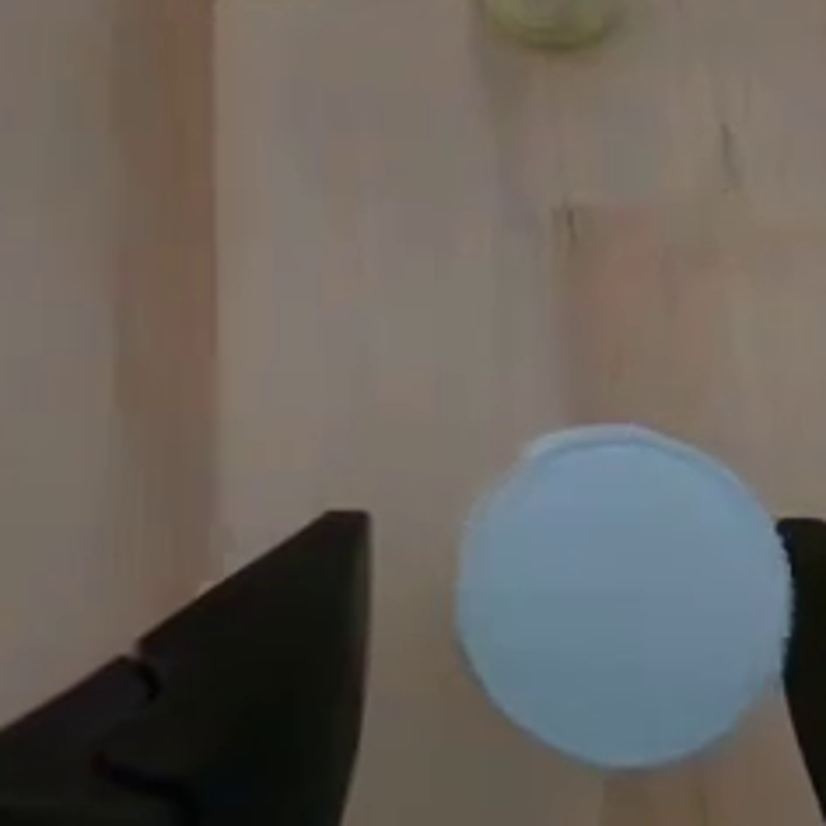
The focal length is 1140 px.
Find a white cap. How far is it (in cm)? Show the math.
Pixel: (628, 593)
Edges: (624, 428), (624, 768)
Apparent size = 768 − 428 = 340 px
Physical size ≈ 2.6 cm
Depth = focal length × physical size ÷ apparent size = 1140 × 2.6 ÷ 340 = 8.7 cm
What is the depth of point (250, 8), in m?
0.161
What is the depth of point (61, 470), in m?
0.144
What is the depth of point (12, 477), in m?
0.143
